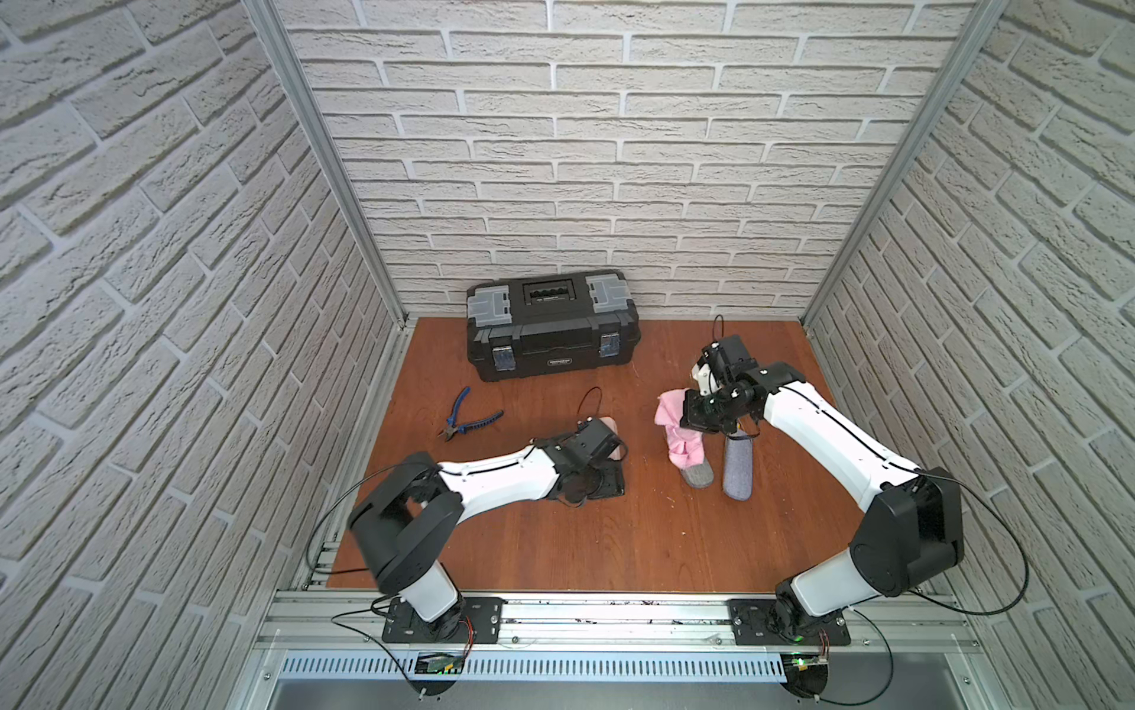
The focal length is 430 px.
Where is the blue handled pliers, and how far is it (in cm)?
(451, 429), 98.6 cm
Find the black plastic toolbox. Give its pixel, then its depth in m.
(548, 324), 0.974 m
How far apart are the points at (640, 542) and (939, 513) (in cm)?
50.8
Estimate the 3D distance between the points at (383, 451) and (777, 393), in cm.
83.4
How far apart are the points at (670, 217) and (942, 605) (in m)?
0.846
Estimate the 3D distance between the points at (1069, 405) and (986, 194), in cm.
36.1
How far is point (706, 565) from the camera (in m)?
0.823
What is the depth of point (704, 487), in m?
0.905
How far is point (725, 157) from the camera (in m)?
0.913
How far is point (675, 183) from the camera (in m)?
0.959
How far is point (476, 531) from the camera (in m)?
0.858
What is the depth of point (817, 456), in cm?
53.6
